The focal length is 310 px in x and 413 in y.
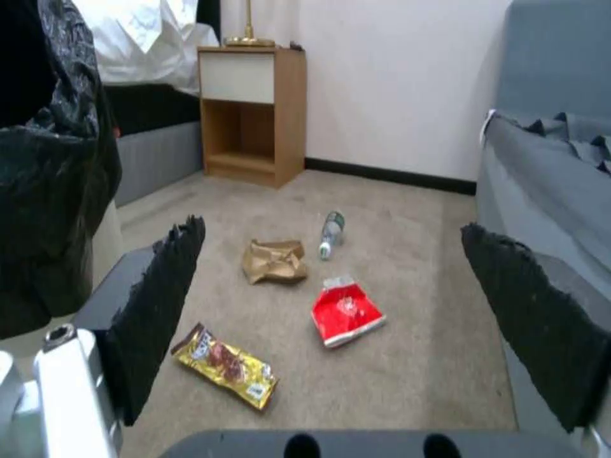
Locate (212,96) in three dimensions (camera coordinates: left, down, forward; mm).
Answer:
(418, -450, 1382)

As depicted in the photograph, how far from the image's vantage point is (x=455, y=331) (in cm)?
66.6

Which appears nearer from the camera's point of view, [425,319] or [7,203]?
[7,203]

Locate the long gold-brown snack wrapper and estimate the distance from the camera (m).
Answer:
(224,365), 0.552 m

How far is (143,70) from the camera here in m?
1.146

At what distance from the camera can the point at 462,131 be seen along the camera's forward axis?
52.29 inches

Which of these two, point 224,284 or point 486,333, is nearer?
point 486,333

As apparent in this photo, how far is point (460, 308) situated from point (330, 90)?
1053mm

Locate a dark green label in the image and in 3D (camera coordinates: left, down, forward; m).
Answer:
(335,219), at (-0.088, -0.024, 0.953)

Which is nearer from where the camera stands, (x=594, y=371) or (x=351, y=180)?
(x=594, y=371)

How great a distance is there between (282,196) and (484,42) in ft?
3.043

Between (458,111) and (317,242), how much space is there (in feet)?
2.669

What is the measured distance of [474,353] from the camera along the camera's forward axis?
0.613 m

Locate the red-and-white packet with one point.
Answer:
(345, 312)

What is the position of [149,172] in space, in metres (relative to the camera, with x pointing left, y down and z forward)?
(0.638, -0.176, 1.253)

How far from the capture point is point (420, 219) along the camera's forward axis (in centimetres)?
114.7

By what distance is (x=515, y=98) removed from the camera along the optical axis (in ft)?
3.583

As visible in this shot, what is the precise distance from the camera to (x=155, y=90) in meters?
1.279

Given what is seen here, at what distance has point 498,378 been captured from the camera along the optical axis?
56.6 cm

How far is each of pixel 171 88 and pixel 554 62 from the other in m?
1.464

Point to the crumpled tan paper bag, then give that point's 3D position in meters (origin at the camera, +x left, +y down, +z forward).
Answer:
(274, 261), at (0.080, 0.059, 0.787)
